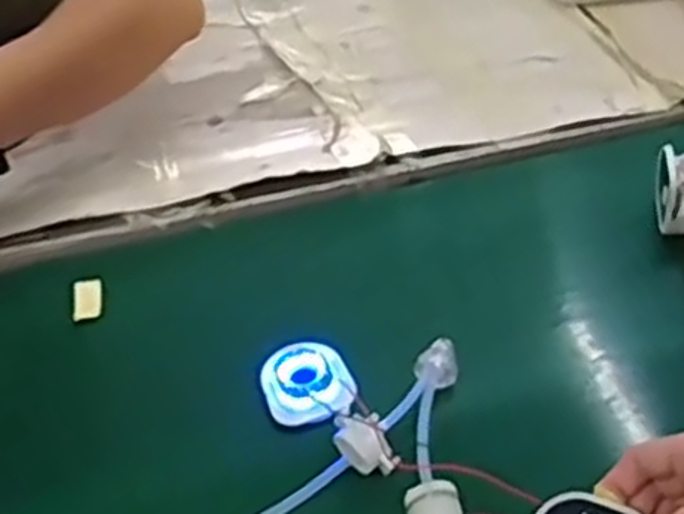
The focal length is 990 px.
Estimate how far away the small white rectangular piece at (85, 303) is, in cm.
63.1
